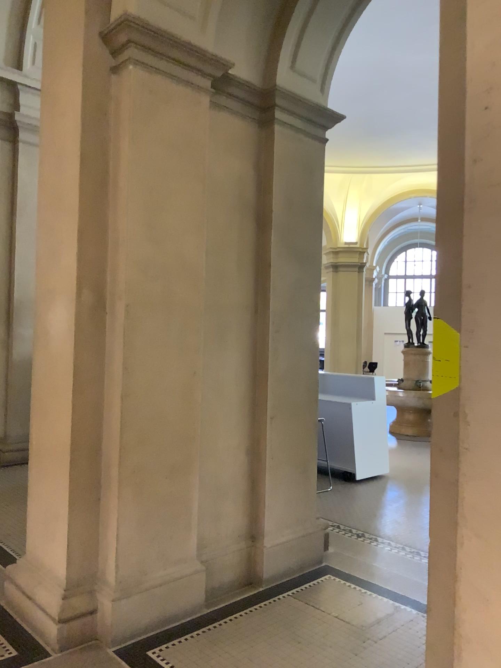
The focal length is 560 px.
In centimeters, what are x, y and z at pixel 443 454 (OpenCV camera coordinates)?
(50, 33, 142)

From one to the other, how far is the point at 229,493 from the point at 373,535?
62.0 inches

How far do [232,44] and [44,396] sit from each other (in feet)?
7.94

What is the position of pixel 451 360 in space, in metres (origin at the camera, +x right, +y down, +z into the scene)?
(0.56, 0.09, 1.55)

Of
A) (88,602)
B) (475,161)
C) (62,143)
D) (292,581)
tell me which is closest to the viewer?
(475,161)

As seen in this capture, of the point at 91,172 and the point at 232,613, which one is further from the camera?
the point at 232,613

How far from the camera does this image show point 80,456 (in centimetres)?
298

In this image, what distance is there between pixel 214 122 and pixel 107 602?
2.78 m

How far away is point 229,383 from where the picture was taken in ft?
11.7

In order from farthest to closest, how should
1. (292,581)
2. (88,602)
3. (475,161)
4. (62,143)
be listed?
(292,581)
(62,143)
(88,602)
(475,161)

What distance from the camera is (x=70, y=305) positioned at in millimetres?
3004

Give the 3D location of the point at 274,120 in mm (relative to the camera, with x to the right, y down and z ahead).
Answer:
(165, -1386, 3729)

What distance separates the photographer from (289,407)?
379 centimetres

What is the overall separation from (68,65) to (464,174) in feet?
8.32

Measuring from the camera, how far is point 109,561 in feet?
9.52

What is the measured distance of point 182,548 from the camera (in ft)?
10.3

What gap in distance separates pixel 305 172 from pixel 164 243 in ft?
4.28

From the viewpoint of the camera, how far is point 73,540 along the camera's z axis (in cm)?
296

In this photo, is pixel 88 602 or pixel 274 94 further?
pixel 274 94

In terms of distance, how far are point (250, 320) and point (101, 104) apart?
157cm

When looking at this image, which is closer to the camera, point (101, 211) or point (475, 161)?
point (475, 161)

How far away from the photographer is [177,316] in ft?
10.3

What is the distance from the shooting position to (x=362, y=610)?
3250 mm
